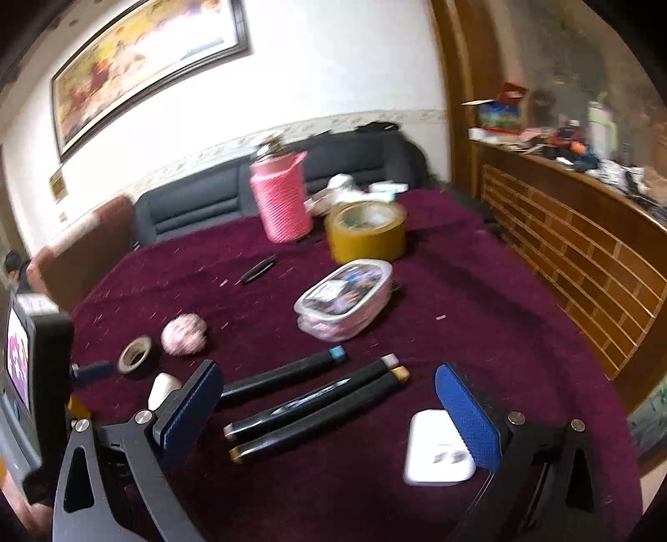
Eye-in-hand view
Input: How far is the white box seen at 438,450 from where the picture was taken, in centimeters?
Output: Approximately 11.9 cm.
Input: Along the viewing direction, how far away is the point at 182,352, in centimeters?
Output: Approximately 23.4 cm.
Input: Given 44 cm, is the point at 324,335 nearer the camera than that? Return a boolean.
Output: True
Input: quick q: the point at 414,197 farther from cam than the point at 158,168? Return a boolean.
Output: False
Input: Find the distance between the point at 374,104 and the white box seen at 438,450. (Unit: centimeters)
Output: Approximately 166.4 cm.
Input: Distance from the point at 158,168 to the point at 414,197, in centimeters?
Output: Approximately 171.5 cm.
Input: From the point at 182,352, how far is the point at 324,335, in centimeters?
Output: Approximately 15.3 cm.
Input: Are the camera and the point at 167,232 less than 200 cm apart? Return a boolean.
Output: True
